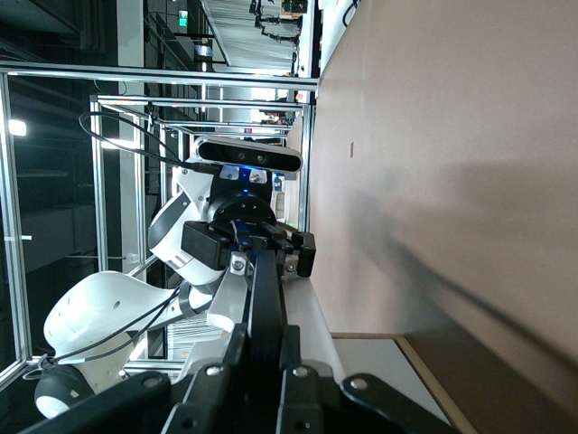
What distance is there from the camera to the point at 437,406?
271 millimetres

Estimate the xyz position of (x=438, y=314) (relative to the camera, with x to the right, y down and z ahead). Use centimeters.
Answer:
(13.3, 8.6, 31.4)

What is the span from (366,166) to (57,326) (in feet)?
1.978

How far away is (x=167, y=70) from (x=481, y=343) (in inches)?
50.92

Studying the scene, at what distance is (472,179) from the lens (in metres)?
0.268

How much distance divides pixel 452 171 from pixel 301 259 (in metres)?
0.152

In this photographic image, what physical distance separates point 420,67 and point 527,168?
0.719ft

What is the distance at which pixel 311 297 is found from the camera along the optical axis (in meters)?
0.247

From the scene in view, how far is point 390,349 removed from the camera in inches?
14.11

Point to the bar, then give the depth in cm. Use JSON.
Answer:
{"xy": [264, 289], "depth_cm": 17.7}

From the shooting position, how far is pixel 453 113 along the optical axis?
0.995 feet

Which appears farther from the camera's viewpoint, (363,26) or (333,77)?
(333,77)

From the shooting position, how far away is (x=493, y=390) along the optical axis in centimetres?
23.3

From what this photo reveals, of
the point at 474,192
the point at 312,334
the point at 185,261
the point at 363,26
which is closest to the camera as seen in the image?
the point at 312,334

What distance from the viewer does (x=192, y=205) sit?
36.3cm

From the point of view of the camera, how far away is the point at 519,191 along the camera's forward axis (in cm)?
21.5

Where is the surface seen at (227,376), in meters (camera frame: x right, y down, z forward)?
(-0.021, 0.053, 0.116)

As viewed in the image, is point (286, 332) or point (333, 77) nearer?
point (286, 332)
